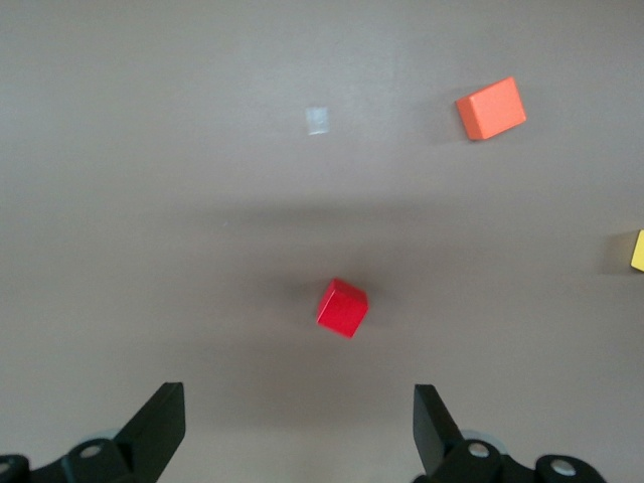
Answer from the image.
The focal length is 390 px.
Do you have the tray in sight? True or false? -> False.
